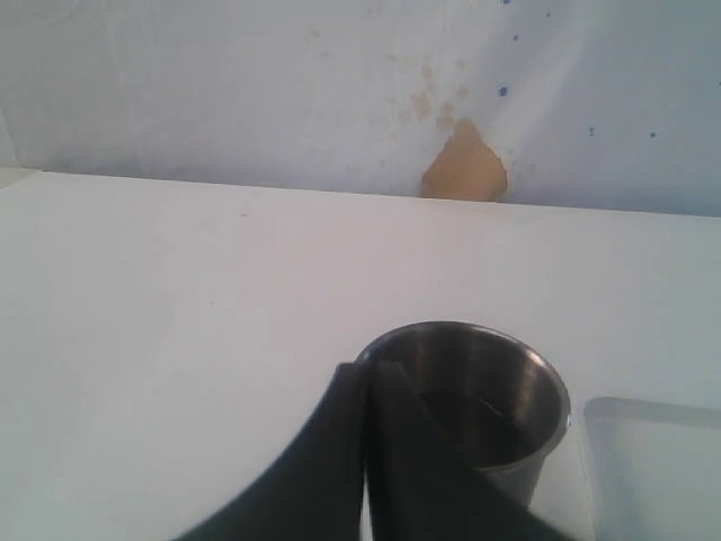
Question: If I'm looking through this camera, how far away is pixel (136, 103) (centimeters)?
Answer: Approximately 76.5 centimetres.

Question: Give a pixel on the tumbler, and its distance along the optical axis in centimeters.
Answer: (496, 395), 26.5 centimetres

